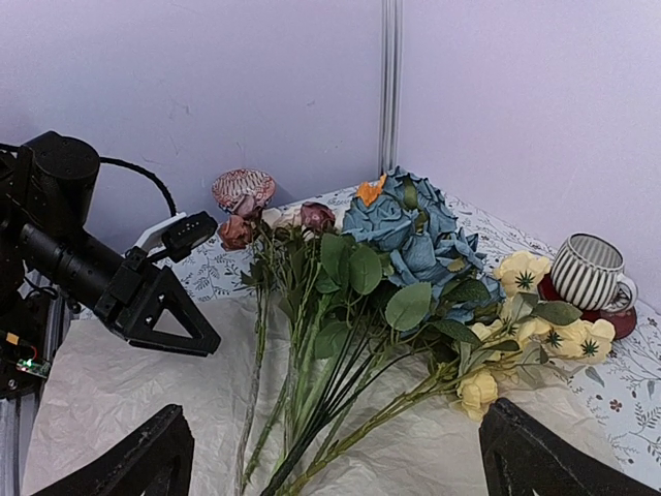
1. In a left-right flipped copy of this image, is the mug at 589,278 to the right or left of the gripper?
Left.
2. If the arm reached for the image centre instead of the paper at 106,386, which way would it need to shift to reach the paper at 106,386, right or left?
Left.
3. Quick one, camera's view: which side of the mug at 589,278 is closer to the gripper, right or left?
Left.
